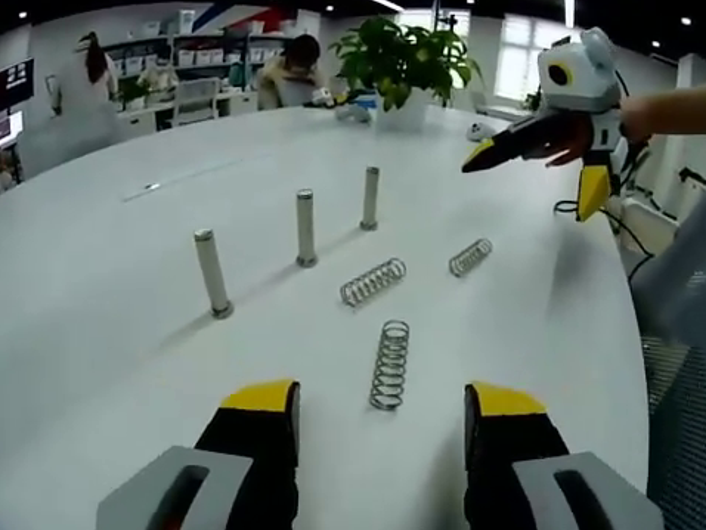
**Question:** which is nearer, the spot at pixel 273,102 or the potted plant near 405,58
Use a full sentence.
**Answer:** Between the spot at pixel 273,102 and the potted plant near 405,58, the one closer to the camera is the potted plant near 405,58.

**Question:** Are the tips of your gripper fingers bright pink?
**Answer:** No, the tips of my gripper fingers are yellow and black.

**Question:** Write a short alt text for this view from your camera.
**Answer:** Open gripper facing coil springs and standing metal pins on a white table in a busy room.

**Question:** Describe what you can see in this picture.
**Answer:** My gripper is open over a white table holding three metal coil springs and three upright metal pins, with another gripper held at the right and a leafy potted plant and people in the background.

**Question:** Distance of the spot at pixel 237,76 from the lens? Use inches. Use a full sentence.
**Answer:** The spot at pixel 237,76 has a depth from the camera of 133.1 inches.

